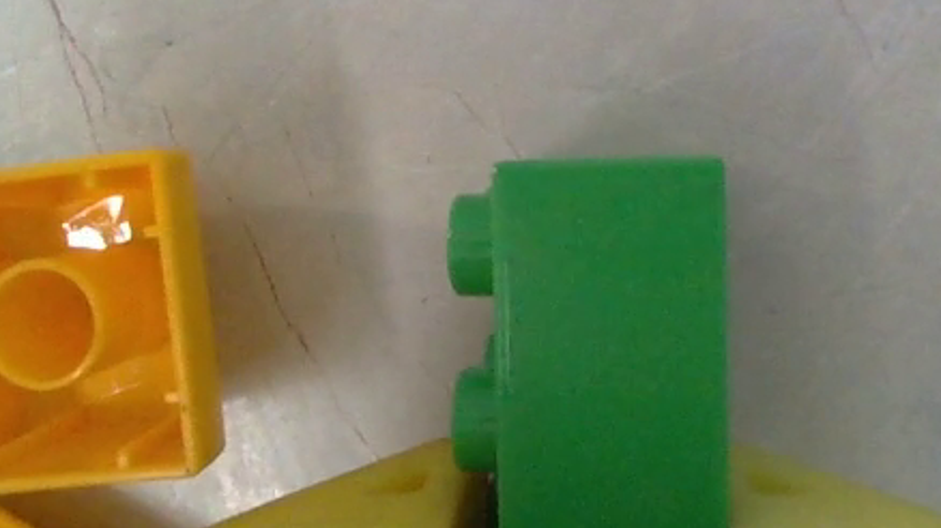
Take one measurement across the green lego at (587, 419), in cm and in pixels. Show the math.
True size ≈ 2.3 cm
Edge pixels: (453, 420), (724, 418)
Size in pixels = √((724 − 453)² + (420 − 418)²) = 271 px
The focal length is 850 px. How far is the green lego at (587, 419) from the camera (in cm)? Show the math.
Depth = focal length × true size ÷ size in pixels = 850 × 2.3 ÷ 271 = 7.2 cm
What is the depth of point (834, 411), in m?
0.098
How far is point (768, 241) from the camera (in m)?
0.099
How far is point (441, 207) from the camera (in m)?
0.101
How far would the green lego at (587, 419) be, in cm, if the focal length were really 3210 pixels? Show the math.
Depth = focal length × true size ÷ size in pixels = 3210 × 2.3 ÷ 271 = 27.2 cm
